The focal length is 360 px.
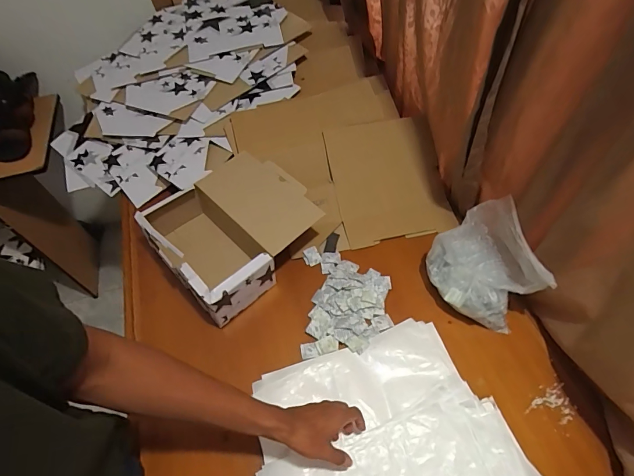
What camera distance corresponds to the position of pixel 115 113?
1.062m

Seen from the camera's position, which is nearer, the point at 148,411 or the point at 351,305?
the point at 148,411

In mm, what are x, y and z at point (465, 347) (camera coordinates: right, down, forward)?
(288, 212, 702)

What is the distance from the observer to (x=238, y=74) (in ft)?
3.377

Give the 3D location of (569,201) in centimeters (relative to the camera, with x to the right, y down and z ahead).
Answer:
(37.6, -5.5, 53.7)

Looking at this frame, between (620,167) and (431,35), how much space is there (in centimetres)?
44.8

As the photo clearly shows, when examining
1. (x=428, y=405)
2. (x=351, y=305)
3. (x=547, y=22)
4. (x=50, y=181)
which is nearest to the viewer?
(x=547, y=22)

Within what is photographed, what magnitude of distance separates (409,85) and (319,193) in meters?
0.372

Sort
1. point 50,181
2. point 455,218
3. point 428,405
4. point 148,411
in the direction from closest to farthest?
point 148,411
point 428,405
point 455,218
point 50,181

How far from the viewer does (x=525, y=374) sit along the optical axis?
0.663 meters

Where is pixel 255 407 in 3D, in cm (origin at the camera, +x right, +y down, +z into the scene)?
(-8.0, 22.0, 46.9)

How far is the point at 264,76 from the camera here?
3.339ft

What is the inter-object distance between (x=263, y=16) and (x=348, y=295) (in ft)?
3.081

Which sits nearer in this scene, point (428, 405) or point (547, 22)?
point (547, 22)

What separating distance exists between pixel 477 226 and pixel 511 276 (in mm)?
113

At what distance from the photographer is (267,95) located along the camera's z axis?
1.000 meters

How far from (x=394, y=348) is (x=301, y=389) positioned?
0.191m

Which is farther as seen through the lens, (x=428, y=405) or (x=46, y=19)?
(x=46, y=19)

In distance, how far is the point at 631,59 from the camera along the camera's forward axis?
0.401 meters

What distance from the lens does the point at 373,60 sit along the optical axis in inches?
42.56

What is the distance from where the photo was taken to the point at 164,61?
1.090 m

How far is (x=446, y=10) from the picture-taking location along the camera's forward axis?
680mm

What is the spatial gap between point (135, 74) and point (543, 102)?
1.057 meters
